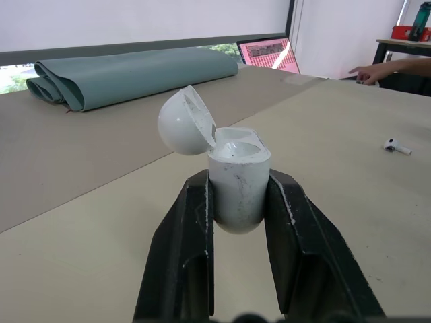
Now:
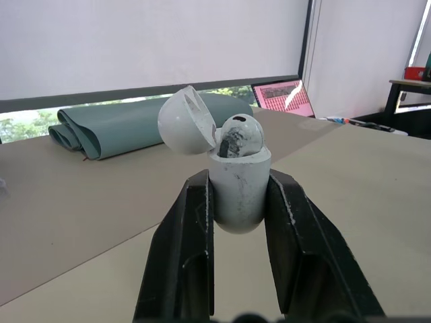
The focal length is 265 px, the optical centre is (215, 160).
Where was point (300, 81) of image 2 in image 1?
[287, 41]
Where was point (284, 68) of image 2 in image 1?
[271, 26]
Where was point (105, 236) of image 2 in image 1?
[95, 177]
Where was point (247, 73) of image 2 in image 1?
[233, 29]
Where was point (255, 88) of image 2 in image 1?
[241, 46]
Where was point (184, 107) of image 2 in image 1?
moved
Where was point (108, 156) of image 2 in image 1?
[93, 108]
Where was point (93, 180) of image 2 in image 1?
[78, 130]
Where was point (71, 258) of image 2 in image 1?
[63, 195]
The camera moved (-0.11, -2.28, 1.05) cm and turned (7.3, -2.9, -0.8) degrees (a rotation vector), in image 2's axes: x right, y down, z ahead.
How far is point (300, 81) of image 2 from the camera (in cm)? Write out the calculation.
In image 1: (287, 41)
Lens distortion: small
Corrected for the turn = (287, 41) rotated by (-7.3, 2.9, 0.8) degrees = (299, 79)
Shift in y = 79 − 81 = -2 px, too small to triangulate
Estimated depth ≈ 113.1 cm
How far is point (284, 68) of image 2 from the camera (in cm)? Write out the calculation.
In image 1: (271, 26)
Lens distortion: small
Corrected for the turn = (271, 26) rotated by (-7.3, 2.9, 0.8) degrees = (283, 66)
Shift in y = 66 − 68 = -2 px, too small to triangulate
Estimated depth ≈ 122.4 cm
